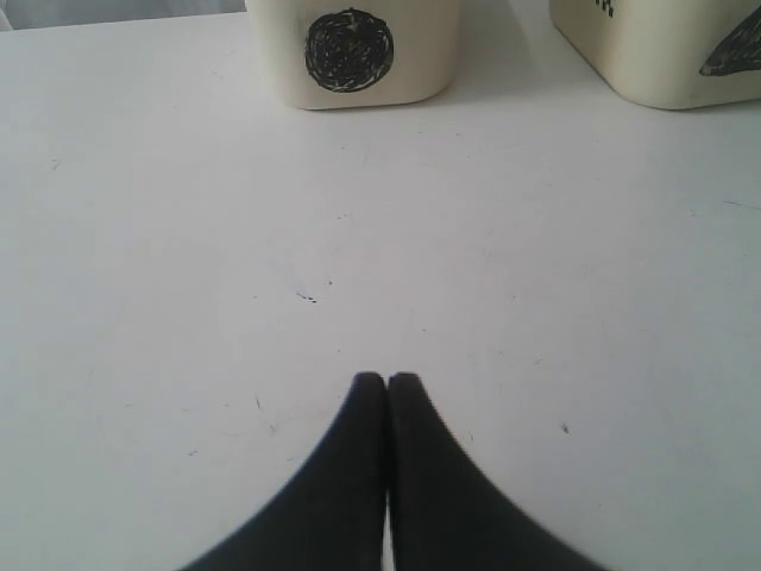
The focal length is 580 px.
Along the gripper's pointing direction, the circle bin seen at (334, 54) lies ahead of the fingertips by 14 in.
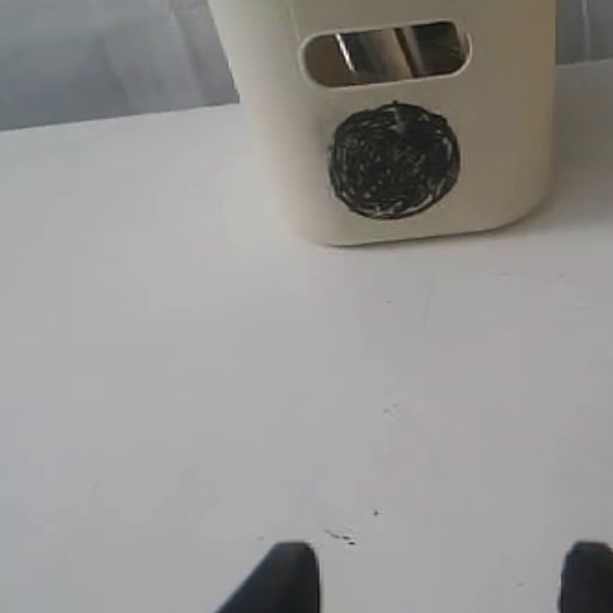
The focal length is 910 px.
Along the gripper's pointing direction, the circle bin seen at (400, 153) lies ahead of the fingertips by 14 in.
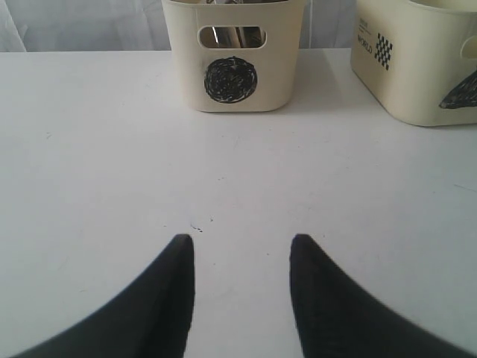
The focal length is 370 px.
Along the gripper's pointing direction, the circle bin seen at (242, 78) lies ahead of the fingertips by 14 in.
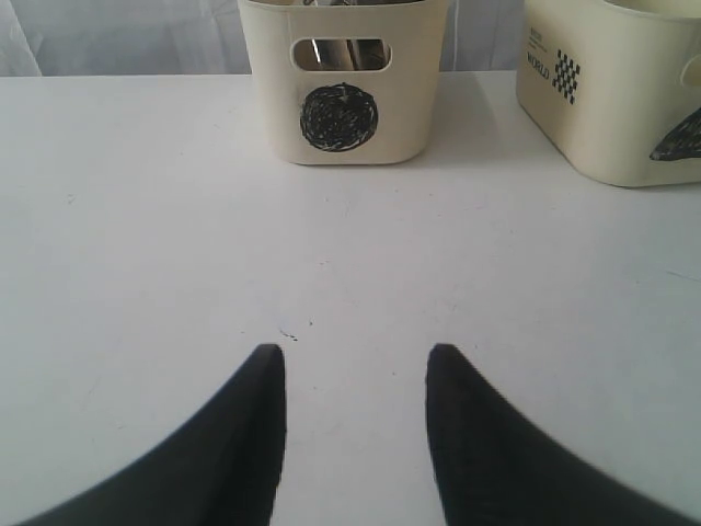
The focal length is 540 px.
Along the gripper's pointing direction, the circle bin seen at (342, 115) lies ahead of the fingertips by 14 in.
